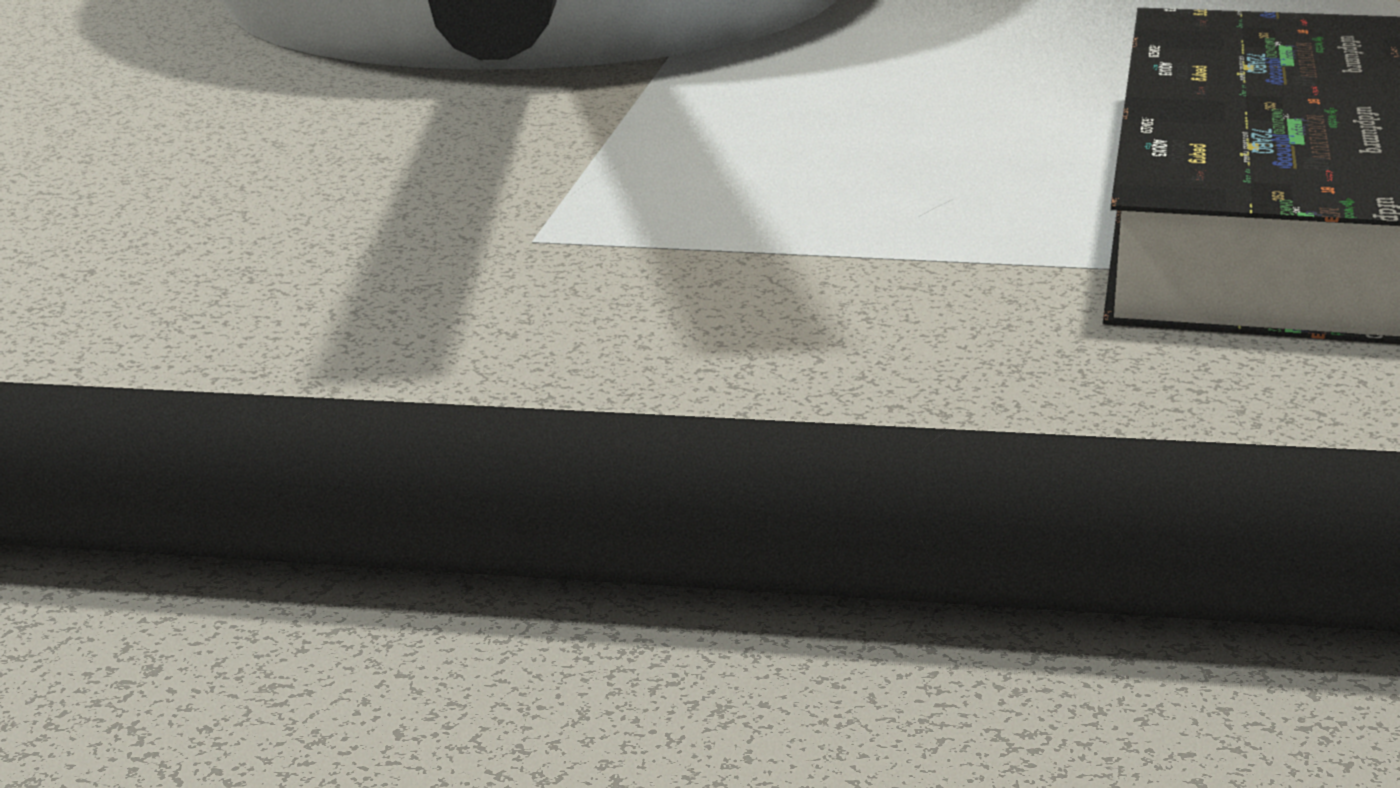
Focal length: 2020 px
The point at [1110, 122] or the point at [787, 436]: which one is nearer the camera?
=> point at [787, 436]
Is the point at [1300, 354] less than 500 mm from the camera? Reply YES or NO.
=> YES
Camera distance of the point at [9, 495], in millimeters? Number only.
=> 295
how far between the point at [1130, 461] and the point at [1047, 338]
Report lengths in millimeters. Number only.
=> 104
